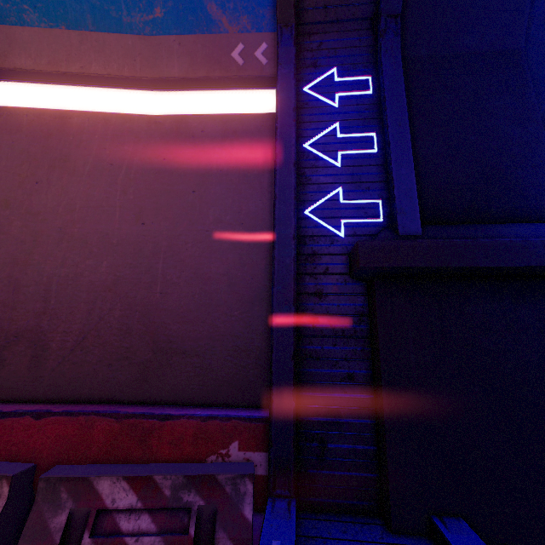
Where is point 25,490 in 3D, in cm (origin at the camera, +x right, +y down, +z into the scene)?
(-300, 264, 330)

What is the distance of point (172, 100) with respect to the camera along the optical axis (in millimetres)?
6887

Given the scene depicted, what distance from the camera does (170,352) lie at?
204 inches

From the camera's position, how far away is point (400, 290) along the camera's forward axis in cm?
425

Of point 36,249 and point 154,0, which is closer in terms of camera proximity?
point 36,249

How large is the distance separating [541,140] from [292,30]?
17.5ft

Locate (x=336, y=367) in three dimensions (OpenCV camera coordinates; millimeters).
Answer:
(1037, 1531, 4395)

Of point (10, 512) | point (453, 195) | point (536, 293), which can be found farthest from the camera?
point (453, 195)

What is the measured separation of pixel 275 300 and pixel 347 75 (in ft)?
16.6

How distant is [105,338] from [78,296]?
40.2 inches

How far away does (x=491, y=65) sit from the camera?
18.3ft

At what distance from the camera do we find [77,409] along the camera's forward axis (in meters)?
4.56

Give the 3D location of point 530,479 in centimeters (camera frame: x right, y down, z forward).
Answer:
(335, 268, 353)

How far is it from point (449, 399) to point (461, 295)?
1518 millimetres

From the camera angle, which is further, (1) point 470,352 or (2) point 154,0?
(2) point 154,0

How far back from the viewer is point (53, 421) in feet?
14.4

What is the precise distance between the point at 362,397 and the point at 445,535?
1666mm

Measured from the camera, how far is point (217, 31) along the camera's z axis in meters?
6.16

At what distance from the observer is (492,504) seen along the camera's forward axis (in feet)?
11.5

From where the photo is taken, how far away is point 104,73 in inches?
249

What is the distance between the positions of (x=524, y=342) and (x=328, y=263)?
3.03m

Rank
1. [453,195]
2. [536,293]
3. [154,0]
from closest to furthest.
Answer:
1. [536,293]
2. [453,195]
3. [154,0]

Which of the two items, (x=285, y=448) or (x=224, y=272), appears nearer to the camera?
(x=285, y=448)
